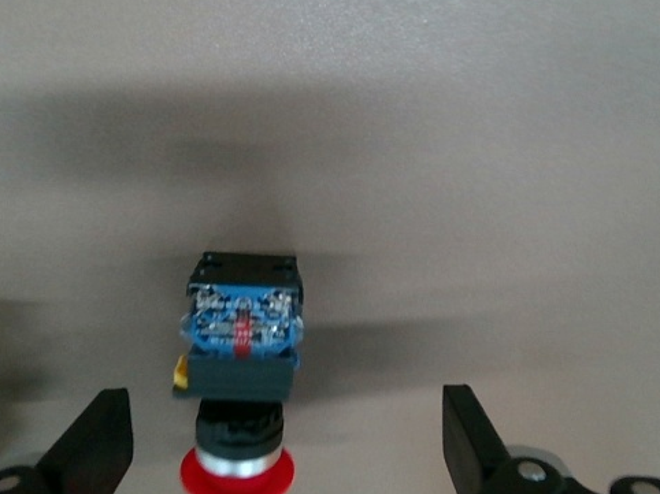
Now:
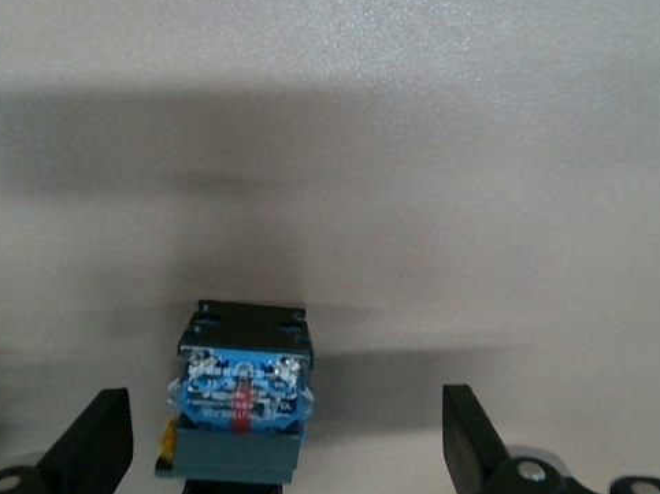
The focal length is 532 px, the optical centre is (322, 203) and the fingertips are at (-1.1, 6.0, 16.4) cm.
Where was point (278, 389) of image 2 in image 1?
[273, 319]
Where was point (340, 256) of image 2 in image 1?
[327, 211]
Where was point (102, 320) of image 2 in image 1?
[121, 273]
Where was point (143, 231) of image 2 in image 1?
[152, 194]
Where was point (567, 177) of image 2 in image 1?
[545, 146]
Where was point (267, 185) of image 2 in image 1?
[259, 148]
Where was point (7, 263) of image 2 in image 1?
[37, 226]
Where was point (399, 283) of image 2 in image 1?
[384, 236]
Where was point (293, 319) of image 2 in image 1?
[285, 263]
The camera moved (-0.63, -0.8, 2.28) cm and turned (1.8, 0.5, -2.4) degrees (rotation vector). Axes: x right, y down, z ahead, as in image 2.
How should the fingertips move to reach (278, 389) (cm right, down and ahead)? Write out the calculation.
Same point in image 1: (273, 319)
Lens distortion: small
Without the rotation = (273, 319) rotated by (-1.8, -0.5, 2.4) degrees = (263, 334)
Disparity in y = 334 - 389 = -55 px
Pixels from centre = 334 - 203 = 131 px
Depth = (focal length * move down - pixels from centre * move ahead) / disparity = (532 * (-0.8) - 131 * 2.28) / (-55) = (-425.6 - 298.68) / (-55) = -724.28 / (-55) = 13.2 cm
Right of the camera = (x - centre x) * depth / focal length = (278 - 322) * 13.2 / 532 = -1.1 cm
Down from the camera = (y - centre y) * depth / focal length = (389 - 203) * 13.2 / 532 = 4.6 cm
Offset = (right, down, depth) - fingertips = (-1.1, 4.6, 13.2) - (-1.1, 6.0, 16.4) = (0.0, -1.4, -3.2) cm
Between the fingers? maybe
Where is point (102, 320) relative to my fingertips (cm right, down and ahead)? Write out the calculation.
Same point in image 1: (121, 273)
Lens distortion: small
Without the rotation = (121, 273) rotated by (-1.8, -0.5, 2.4) degrees = (112, 282)
Disparity in y = 282 - 320 = -38 px
Pixels from centre = 282 - 203 = 79 px
Depth = (focal length * move down - pixels from centre * move ahead) / disparity = (532 * (-0.8) - 79 * 2.28) / (-38) = (-425.6 - 180.12) / (-38) = -605.72 / (-38) = 15.9 cm
Right of the camera = (x - centre x) * depth / focal length = (102 - 322) * 15.9 / 532 = -6.6 cm
Down from the camera = (y - centre y) * depth / focal length = (320 - 203) * 15.9 / 532 = 3.5 cm
Offset = (right, down, depth) - fingertips = (-6.6, 3.5, 15.9) - (-1.1, 6.0, 16.4) = (-5.5, -2.5, -0.5) cm
Between the fingers? no
